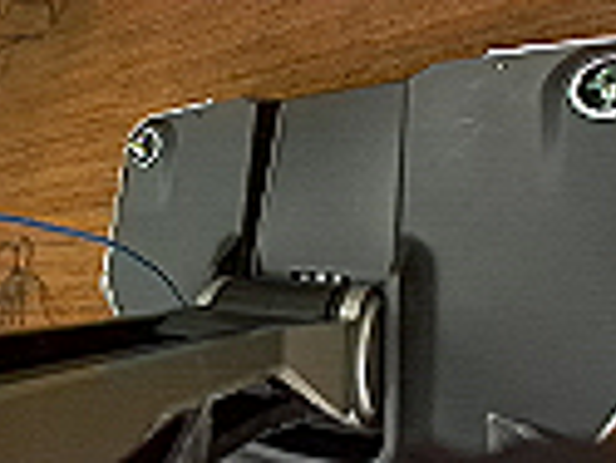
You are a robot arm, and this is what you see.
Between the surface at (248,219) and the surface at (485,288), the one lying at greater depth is the surface at (248,219).
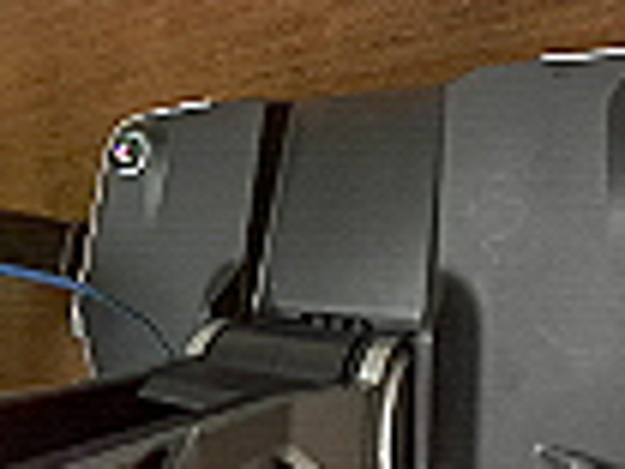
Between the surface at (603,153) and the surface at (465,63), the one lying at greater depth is the surface at (465,63).
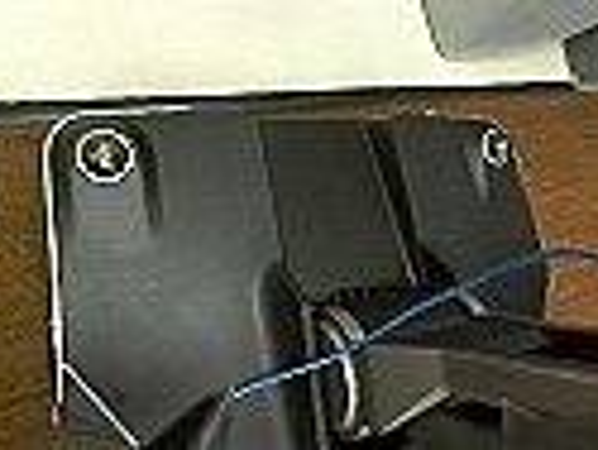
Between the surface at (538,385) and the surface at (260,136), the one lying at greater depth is the surface at (260,136).
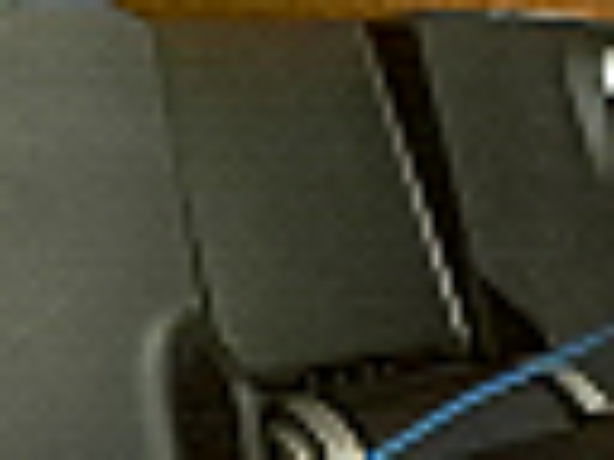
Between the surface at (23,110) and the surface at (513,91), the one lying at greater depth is the surface at (513,91).
